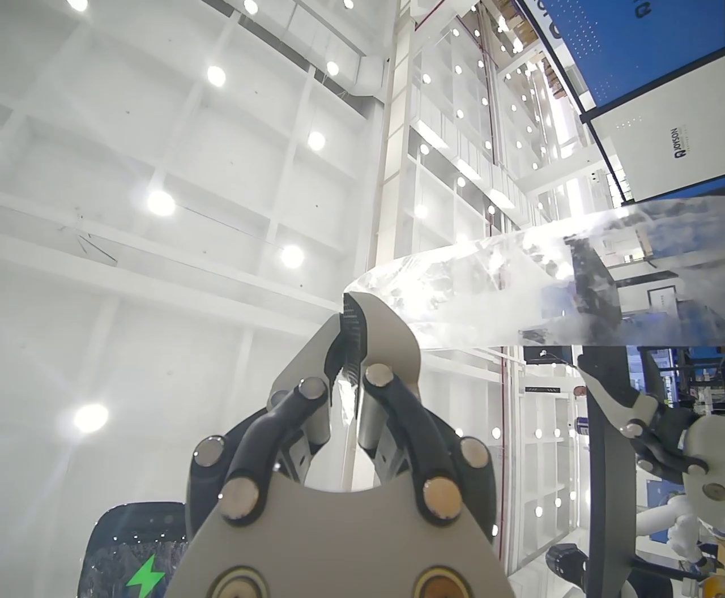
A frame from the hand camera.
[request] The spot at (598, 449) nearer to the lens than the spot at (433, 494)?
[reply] Nope.
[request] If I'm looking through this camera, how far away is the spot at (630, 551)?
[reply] 51 cm.
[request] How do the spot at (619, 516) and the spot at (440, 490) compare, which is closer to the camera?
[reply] The spot at (440, 490).
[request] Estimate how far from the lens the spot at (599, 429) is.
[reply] 49 cm.
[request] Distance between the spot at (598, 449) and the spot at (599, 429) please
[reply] 3 cm.
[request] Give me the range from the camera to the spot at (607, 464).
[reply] 46 cm.
